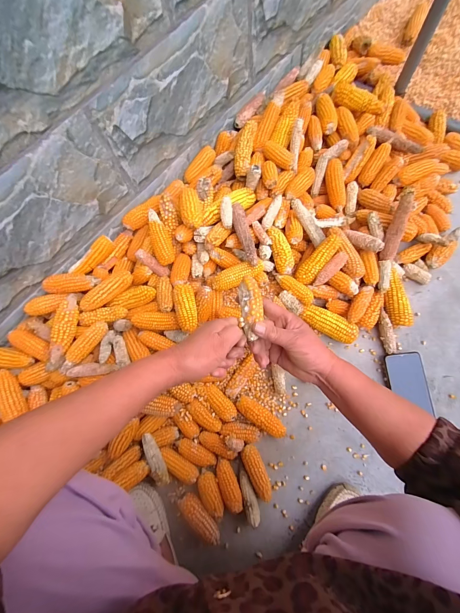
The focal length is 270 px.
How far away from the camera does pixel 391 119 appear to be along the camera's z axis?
0.69 m

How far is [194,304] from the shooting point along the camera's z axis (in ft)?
1.90

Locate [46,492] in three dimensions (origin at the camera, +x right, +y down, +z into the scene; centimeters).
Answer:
(-15.0, 15.3, 22.1)

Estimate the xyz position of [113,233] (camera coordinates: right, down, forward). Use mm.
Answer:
(-267, -167, 640)

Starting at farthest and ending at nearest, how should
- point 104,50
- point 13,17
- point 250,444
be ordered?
point 250,444 > point 104,50 > point 13,17

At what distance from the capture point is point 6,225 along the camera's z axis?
470mm

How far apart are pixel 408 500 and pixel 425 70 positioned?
1085 mm

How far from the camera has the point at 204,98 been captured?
61.2 centimetres

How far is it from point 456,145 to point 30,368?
113.1cm

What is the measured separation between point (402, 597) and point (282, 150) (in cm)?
75.4

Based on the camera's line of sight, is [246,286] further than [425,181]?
No

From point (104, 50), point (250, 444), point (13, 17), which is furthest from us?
point (250, 444)

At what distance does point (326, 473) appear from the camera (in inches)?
21.50

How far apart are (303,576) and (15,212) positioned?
61.3cm

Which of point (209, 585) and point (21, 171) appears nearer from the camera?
point (209, 585)

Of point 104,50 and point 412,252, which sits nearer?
point 104,50

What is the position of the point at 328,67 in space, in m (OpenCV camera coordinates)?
(0.271, -0.654, 0.768)

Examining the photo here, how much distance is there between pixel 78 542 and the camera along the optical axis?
0.851ft

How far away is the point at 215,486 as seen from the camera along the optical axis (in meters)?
0.53

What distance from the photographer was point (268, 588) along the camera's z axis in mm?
201

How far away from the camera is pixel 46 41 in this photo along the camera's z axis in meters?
0.38

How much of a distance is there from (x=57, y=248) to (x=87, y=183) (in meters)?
0.14

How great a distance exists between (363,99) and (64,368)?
36.16 inches
